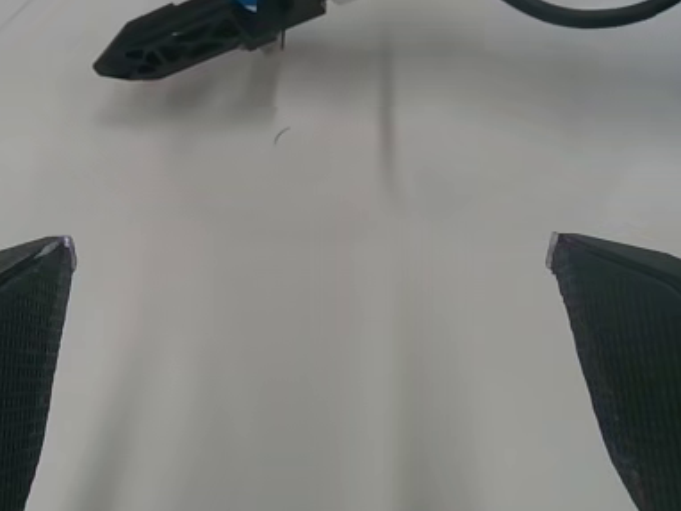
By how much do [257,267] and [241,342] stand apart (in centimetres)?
3.3

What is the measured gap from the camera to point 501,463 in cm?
19.6

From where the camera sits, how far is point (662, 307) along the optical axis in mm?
82

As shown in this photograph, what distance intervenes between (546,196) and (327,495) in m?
0.141

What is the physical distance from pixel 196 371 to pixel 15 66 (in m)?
0.243

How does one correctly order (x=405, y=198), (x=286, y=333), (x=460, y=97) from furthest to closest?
(x=460, y=97), (x=405, y=198), (x=286, y=333)

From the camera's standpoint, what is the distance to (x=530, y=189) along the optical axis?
0.274 metres

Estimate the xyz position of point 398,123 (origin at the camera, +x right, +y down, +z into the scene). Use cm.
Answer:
(2.5, -5.8, 30.8)

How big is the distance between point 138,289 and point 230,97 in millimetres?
126

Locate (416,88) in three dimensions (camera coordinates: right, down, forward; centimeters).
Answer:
(3.5, -7.8, 32.6)

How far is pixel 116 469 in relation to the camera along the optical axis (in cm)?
19.5

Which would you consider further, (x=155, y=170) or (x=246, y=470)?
(x=155, y=170)

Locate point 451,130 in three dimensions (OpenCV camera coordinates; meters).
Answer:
(0.046, -0.053, 0.302)

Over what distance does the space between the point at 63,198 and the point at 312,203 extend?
4.08 inches

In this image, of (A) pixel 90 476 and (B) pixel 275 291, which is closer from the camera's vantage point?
(A) pixel 90 476

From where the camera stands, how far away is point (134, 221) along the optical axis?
0.268m

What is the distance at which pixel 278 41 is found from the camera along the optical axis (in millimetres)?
365

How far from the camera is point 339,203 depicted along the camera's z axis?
0.272 metres

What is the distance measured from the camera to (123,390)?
0.213 metres

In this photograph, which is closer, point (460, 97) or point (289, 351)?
point (289, 351)

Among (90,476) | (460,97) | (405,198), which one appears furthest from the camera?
(460,97)

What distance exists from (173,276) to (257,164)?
0.069m

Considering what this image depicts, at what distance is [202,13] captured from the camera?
286 mm
